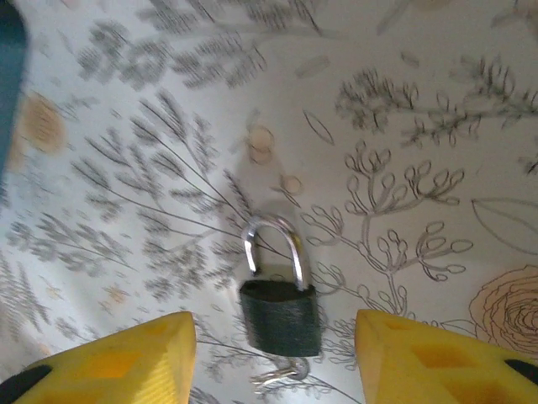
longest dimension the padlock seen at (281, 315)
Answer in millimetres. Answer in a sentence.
The longest side of the padlock seen at (281, 315) is approximately 57 mm.
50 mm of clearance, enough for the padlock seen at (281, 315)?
yes
